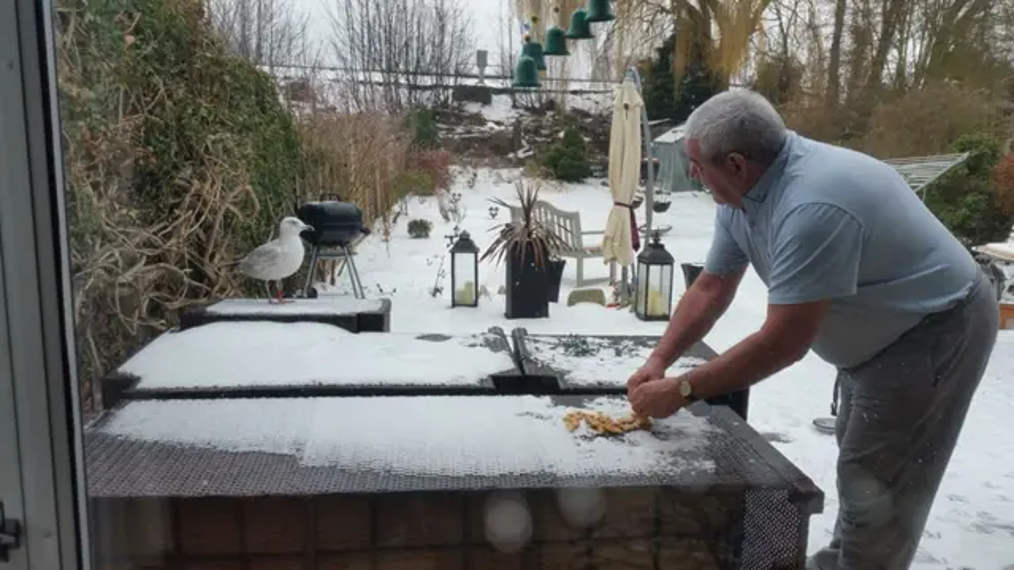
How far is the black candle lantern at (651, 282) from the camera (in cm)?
296.9
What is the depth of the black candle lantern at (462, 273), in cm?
333.2
